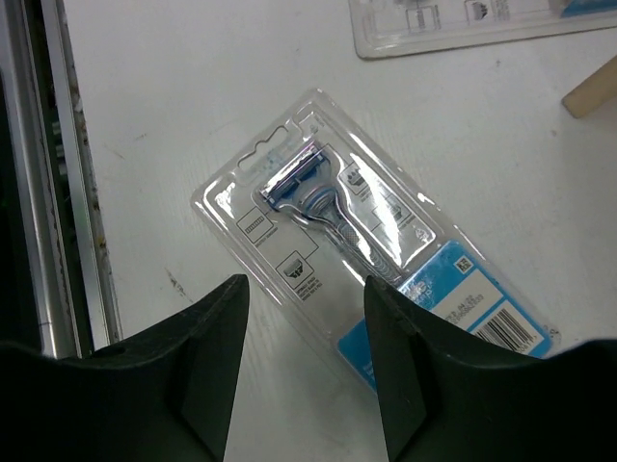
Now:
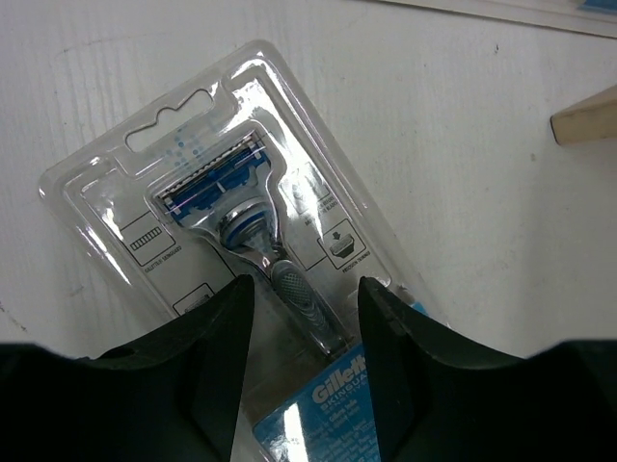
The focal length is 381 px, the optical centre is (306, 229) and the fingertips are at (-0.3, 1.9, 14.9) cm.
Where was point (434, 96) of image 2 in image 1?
[453, 106]
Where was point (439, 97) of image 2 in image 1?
[457, 106]
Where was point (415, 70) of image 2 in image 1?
[434, 93]
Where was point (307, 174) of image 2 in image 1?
[359, 168]
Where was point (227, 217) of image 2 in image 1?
[304, 199]
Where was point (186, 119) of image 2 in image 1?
[273, 146]
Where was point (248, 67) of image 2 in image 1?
[306, 105]
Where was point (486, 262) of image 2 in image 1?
[533, 223]
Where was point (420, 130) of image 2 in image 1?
[448, 132]
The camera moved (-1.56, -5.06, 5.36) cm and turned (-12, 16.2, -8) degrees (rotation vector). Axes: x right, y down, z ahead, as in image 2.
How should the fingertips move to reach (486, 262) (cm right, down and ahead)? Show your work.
In image 1: (533, 223)
Lens distortion: small
Without the rotation = (533, 223) rotated by (12, -16.2, 8) degrees = (412, 169)
Shift in y = 169 - 262 = -93 px
Pixels from centre = 169 - 229 = -60 px
Depth = (focal length * move down - pixels from centre * move ahead) / shift = (381 * (-5.06) - (-60) * 5.36) / (-93) = (-1927.86 - (-321.6)) / (-93) = -1606.26 / (-93) = 17.3 cm
Right of the camera = (x - centre x) * depth / focal length = (486 - 306) * 17.3 / 381 = 8.2 cm
Down from the camera = (y - centre y) * depth / focal length = (262 - 229) * 17.3 / 381 = 1.5 cm
From the fingertips = (right, down, depth) - fingertips = (8.2, 1.5, 17.3) - (-0.3, 1.9, 14.9) = (8.5, -0.4, 2.4) cm
Between the fingers? no
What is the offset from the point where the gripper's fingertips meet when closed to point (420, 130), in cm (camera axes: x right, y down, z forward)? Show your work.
In image 1: (448, 132)
Lens distortion: small
Without the rotation = (448, 132) rotated by (12, -16.2, 8) degrees = (357, 65)
Shift in y = 65 - 130 = -65 px
Pixels from centre = 65 - 229 = -164 px
Depth = (focal length * move down - pixels from centre * move ahead) / shift = (381 * (-5.06) - (-164) * 5.36) / (-65) = (-1927.86 - (-879.04)) / (-65) = -1048.82 / (-65) = 16.1 cm
Right of the camera = (x - centre x) * depth / focal length = (420 - 306) * 16.1 / 381 = 4.8 cm
Down from the camera = (y - centre y) * depth / focal length = (130 - 229) * 16.1 / 381 = -4.2 cm
From the fingertips = (right, down, depth) - fingertips = (4.8, -4.2, 16.1) - (-0.3, 1.9, 14.9) = (5.1, -6.1, 1.2) cm
Between the fingers? no
